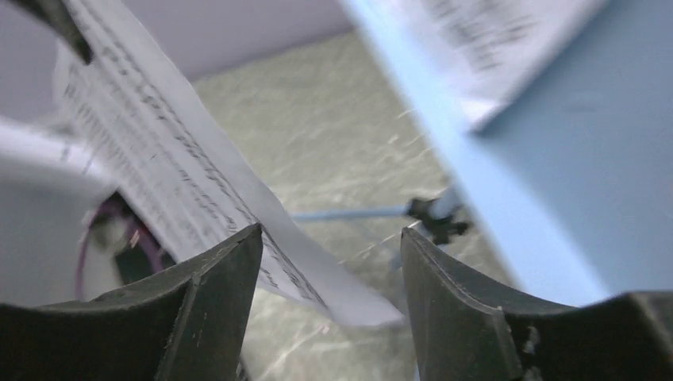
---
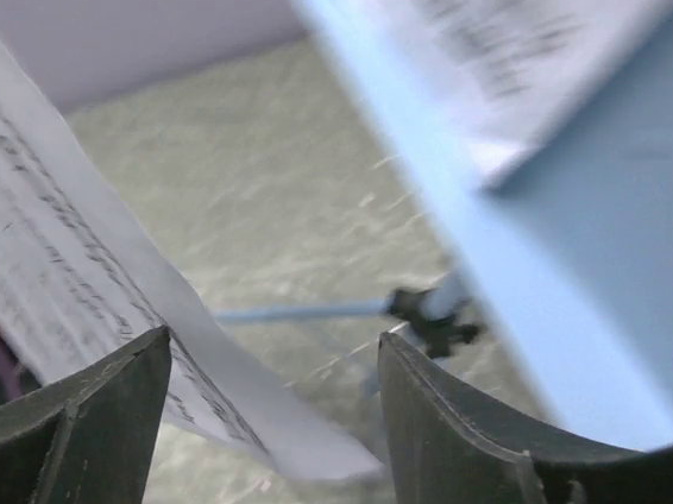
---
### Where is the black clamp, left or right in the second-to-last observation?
right

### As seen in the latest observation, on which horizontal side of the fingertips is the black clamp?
right

